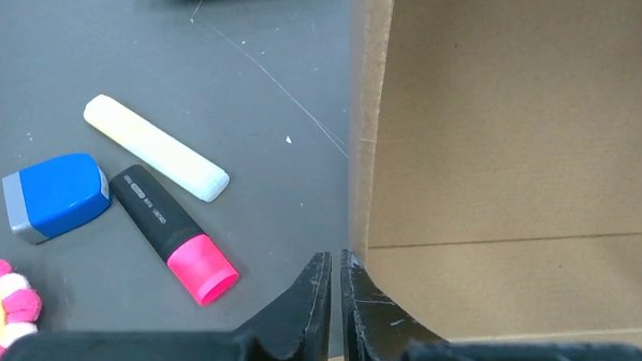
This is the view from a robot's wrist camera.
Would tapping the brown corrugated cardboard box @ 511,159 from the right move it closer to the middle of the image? Yes
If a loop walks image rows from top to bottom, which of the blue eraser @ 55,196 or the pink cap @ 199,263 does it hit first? The blue eraser
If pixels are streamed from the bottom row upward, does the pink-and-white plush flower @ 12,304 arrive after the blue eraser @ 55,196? No
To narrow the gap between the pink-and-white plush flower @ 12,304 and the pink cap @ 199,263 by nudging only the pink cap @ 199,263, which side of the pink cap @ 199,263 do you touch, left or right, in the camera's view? Right
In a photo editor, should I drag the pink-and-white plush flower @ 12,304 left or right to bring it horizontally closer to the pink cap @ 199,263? Right
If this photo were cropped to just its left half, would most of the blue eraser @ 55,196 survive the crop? Yes
